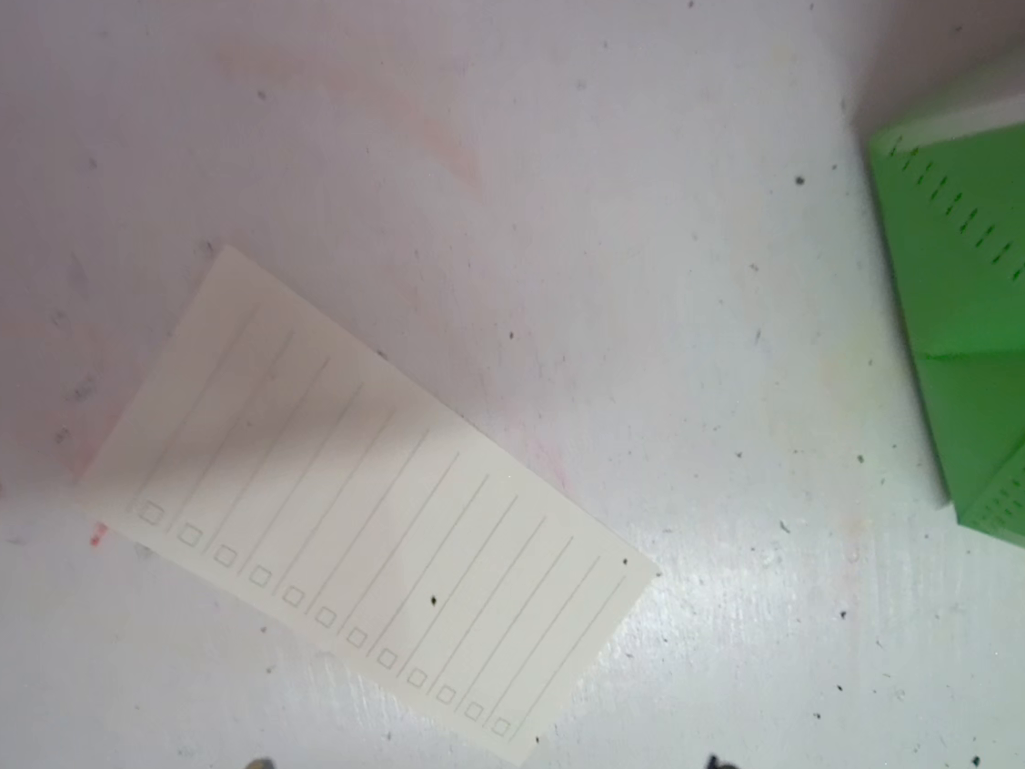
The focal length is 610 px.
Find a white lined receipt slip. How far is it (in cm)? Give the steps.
Location: (285, 467)
Endpoints: (151, 373), (579, 673)
Size in pixels = sqrt((579 - 151)**2 + (673 - 373)**2) = 523 px
Physical size ~ 13.7 cm
Depth = focal length * physical size / size in pixels = 610 * 13.7 / 523 = 16.0 cm
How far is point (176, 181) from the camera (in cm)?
13.8
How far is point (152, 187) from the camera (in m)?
0.138
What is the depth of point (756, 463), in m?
0.175
